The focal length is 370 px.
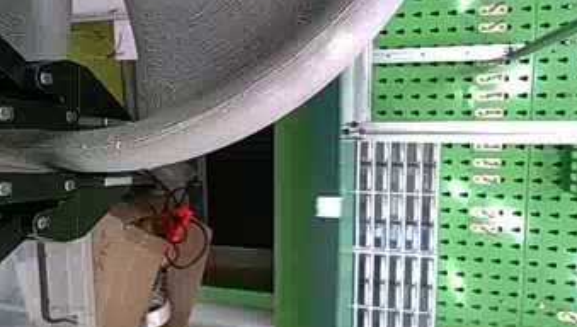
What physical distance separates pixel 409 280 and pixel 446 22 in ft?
2.52

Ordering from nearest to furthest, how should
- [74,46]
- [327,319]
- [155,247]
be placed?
1. [327,319]
2. [155,247]
3. [74,46]

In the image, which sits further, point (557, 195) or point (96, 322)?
point (557, 195)

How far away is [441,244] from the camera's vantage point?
3.852 feet

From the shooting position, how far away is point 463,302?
117.9 cm

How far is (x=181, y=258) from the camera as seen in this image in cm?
90.5

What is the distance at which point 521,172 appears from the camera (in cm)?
110.9

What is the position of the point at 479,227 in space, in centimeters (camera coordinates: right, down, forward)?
(58.6, 19.6, 114.7)

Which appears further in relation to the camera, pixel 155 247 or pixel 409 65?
pixel 409 65

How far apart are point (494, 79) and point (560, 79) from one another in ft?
0.58

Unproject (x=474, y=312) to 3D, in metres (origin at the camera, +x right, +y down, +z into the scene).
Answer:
(0.581, 0.468, 1.175)

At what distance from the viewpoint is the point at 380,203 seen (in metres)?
1.04

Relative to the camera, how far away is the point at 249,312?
118.2cm

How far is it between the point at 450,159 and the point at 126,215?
927 millimetres

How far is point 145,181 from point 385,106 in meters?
0.74

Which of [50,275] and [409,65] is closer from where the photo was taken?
[50,275]

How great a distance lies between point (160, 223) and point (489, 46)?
39.96 inches

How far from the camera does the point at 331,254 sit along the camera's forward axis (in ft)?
1.12

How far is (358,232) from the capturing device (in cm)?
106.0

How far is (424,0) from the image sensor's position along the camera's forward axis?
3.645ft

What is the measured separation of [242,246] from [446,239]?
679mm

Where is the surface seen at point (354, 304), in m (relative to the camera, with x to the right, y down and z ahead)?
(0.190, 0.404, 1.074)

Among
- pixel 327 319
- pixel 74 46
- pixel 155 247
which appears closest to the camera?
pixel 327 319
